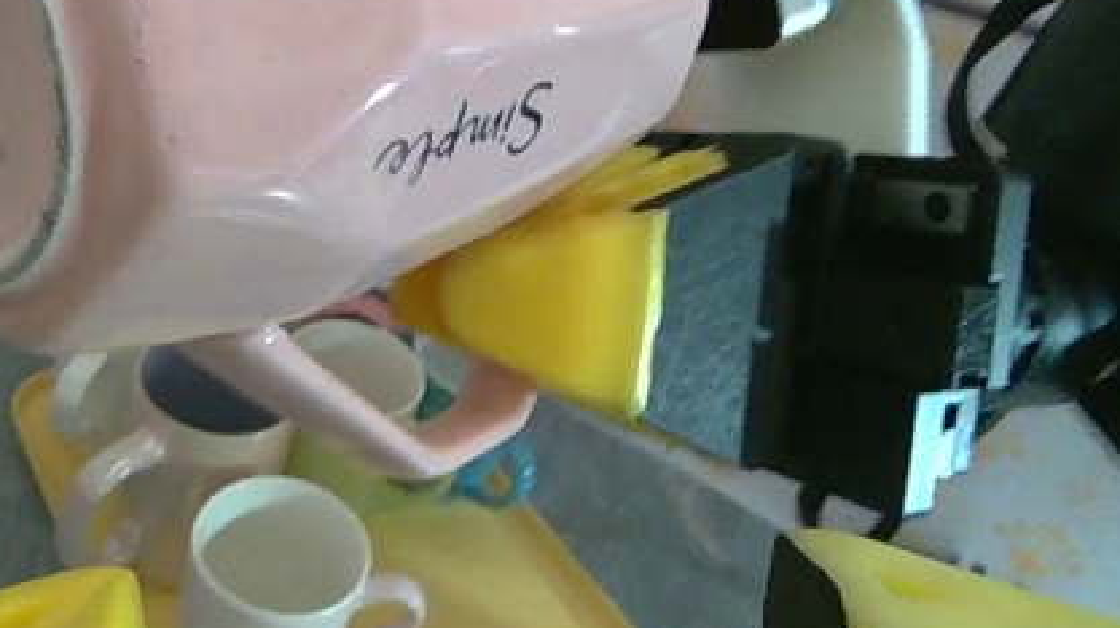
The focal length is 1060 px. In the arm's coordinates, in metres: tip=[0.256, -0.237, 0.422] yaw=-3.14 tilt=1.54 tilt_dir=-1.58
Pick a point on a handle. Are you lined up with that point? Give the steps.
Handle: pixel (388, 586)
Going straight down, the gripper lands: below the picture
Gap right in the picture ≈ 0.058 m
Gap up in the picture ≈ 0.285 m
Picture right, in the arm's axes = (cos(yaw), sin(yaw)) = (cos(-3.14), sin(-3.14)) = (-1.000, -0.002)
Picture up, in the arm's axes = (-sin(yaw), cos(yaw)) = (0.002, -1.000)
Move = gap right * picture right + gap up * picture up = 0.058 * (-1.000, -0.002) + 0.285 * (0.002, -1.000) = (-0.057, -0.285) m
New position = tip + move = (0.256, -0.237) + (-0.057, -0.285) = (0.199, -0.522) m
Distance to move = sqrt((-0.057)^2 + (-0.285)^2) = 0.291 m
Lined up (within 0.02 m)? 0.291 >= 0.02, so no
